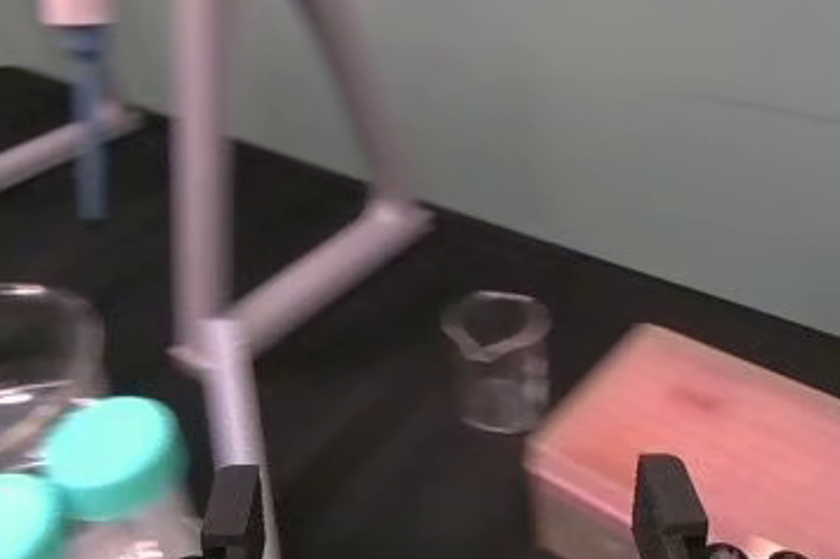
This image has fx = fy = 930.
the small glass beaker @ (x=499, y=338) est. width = 3.9 centimeters
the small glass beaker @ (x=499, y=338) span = 6.0 centimeters
